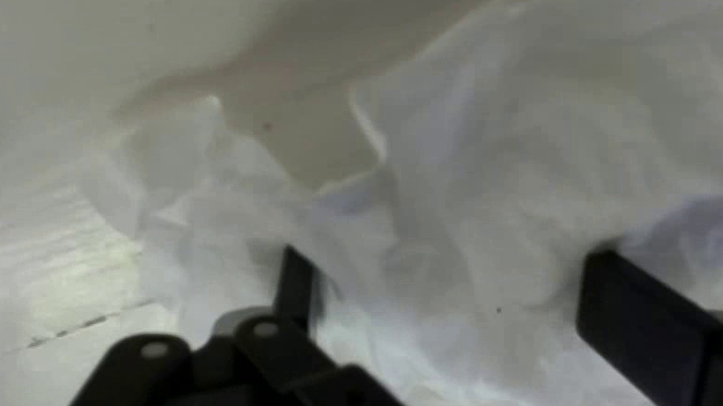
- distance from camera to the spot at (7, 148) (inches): 5.7
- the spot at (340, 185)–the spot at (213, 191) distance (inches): 1.1
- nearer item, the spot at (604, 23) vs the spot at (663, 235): spot at (604, 23)
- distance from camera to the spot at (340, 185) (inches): 5.8
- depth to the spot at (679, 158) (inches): 5.7
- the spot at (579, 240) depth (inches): 6.1
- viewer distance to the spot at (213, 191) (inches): 5.9
